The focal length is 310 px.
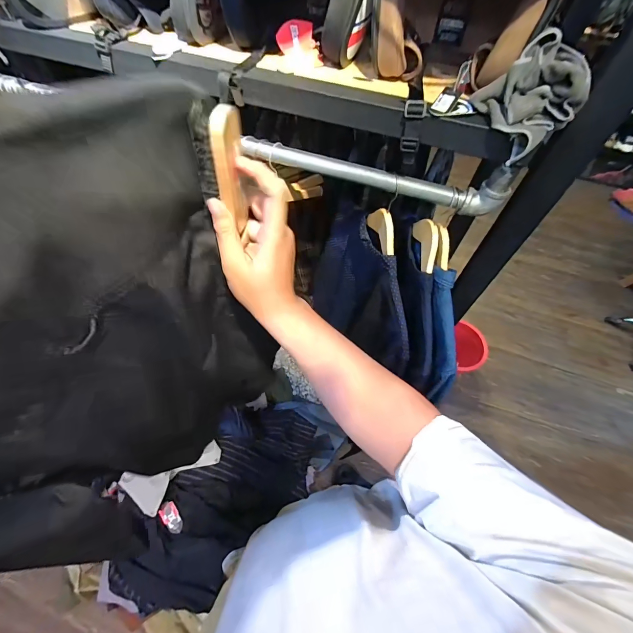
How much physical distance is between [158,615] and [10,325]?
63.79 inches

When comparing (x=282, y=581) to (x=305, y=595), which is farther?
(x=282, y=581)

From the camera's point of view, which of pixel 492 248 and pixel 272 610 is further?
pixel 492 248

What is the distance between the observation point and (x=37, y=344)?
0.24 m

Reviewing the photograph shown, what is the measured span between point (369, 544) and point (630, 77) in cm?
64.3

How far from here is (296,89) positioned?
0.47 metres

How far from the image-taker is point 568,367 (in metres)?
1.91

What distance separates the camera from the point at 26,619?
1185 millimetres

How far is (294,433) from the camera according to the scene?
4.911 ft

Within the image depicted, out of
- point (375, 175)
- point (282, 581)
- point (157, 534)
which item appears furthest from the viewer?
point (157, 534)

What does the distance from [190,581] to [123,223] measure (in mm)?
1390

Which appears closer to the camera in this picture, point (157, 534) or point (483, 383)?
point (157, 534)

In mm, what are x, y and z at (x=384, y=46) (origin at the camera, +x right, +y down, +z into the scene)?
(94, -372, 425)

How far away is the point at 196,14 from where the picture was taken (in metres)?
0.47

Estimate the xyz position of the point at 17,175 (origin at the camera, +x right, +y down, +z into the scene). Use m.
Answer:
(-0.172, -0.081, 0.176)

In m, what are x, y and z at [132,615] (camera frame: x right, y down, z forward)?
(-0.727, 1.184, 1.217)

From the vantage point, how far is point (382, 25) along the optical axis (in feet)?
1.34

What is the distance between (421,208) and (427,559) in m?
0.86

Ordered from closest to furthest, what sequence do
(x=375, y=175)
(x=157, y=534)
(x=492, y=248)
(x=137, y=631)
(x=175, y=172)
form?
(x=175, y=172), (x=375, y=175), (x=492, y=248), (x=157, y=534), (x=137, y=631)

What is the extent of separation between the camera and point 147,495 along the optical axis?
1.08 m

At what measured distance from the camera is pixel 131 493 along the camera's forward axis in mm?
1066

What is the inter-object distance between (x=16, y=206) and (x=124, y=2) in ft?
1.93

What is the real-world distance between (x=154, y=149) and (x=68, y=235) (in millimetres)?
93
